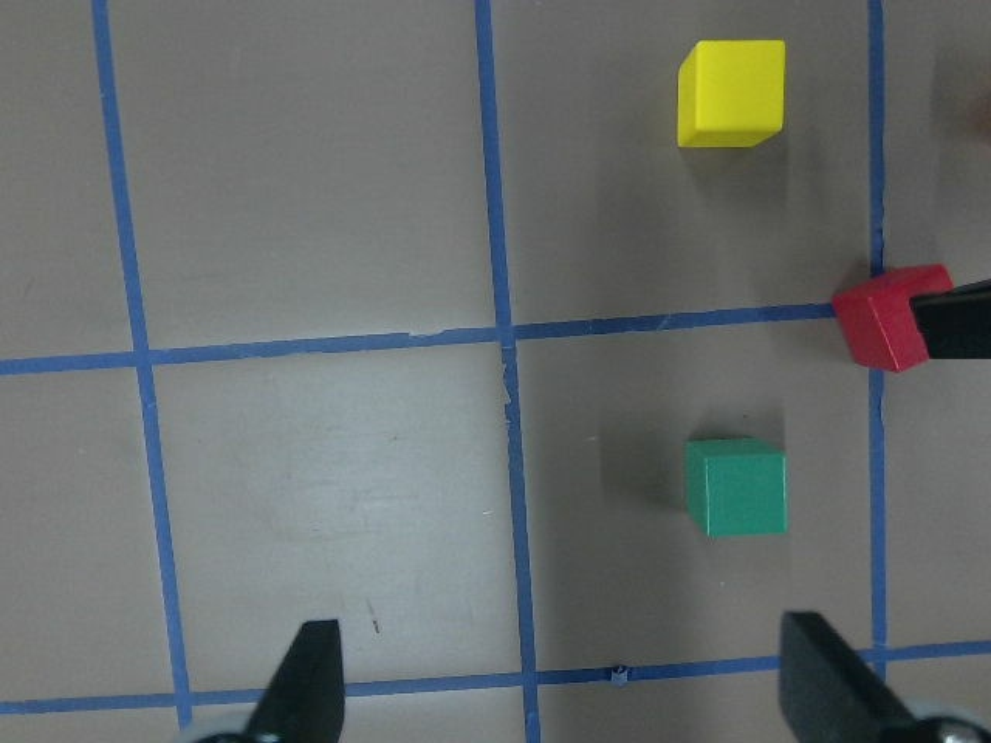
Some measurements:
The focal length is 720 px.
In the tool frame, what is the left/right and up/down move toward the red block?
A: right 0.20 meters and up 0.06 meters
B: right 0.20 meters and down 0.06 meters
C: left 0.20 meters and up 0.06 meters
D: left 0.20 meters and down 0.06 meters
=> A
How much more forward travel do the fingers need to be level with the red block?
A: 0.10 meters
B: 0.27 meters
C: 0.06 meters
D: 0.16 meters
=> B
